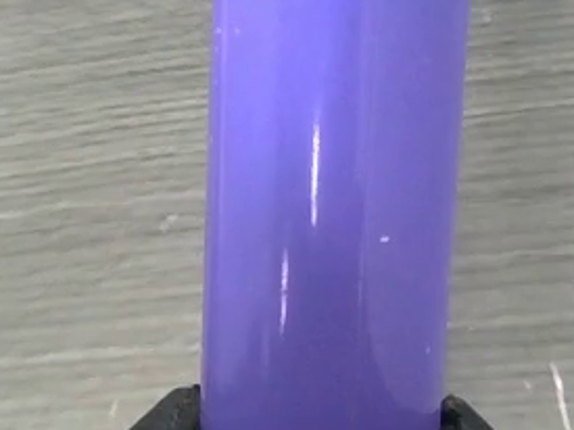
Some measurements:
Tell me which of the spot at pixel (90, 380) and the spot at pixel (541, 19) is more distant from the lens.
The spot at pixel (90, 380) sits farther back.
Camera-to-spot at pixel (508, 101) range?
About 19.2 cm from the camera.
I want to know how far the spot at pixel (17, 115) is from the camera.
It's roughly 21.7 cm from the lens.
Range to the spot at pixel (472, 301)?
Depth: 19.7 cm.
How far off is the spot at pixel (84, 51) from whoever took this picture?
Close to 21.2 cm.
